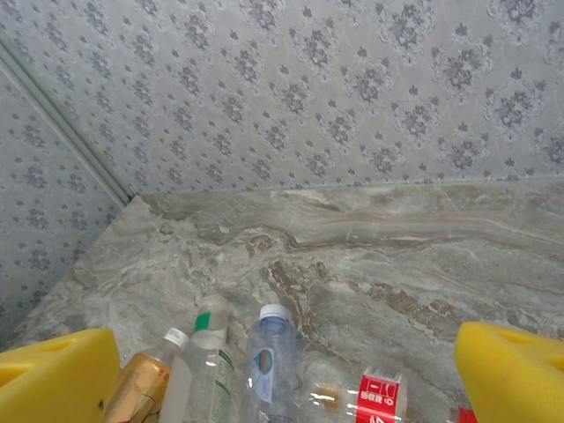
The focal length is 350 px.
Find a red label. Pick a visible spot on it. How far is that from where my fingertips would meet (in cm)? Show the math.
Where the fingertips would meet: pixel (287, 342), depth: about 9.3 cm
Red label: pixel (376, 400), depth: about 27.9 cm
Ahead = object depth - fingertip depth = 27.9 - 9.3 = 18.6 cm
Right of the fingertips: about 7.5 cm
Down from the fingertips: about 11.9 cm
Distance = sqrt(ahead^2 + right^2 + down^2) = sqrt(18.6^2 + 7.5^2 + 11.9^2) = 23.3 cm
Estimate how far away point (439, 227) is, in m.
0.461
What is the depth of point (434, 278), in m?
0.409
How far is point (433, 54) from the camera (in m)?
0.420
